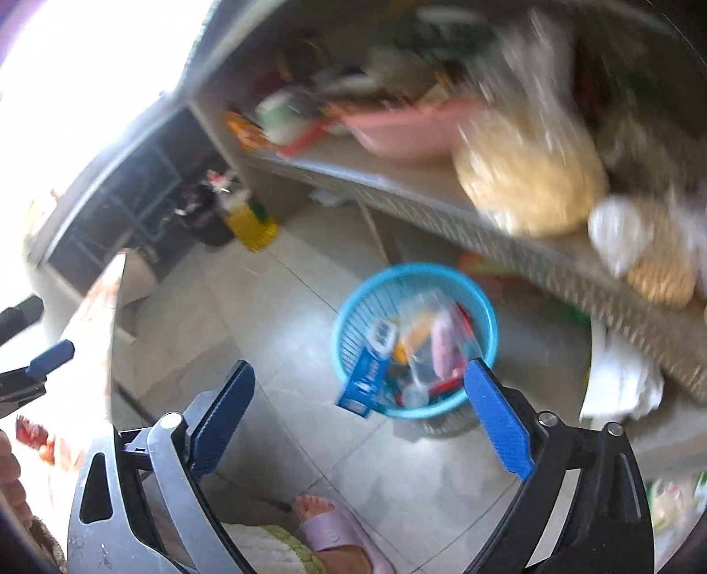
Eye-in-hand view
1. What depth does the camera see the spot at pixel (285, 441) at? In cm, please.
56.5 cm.
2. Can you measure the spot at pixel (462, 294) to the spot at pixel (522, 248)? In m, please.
0.189 m.
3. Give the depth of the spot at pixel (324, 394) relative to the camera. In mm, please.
613 mm.
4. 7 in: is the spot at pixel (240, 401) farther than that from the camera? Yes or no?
No.
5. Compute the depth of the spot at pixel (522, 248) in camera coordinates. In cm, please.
25.5 cm.
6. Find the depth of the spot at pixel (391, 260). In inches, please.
26.1 in.
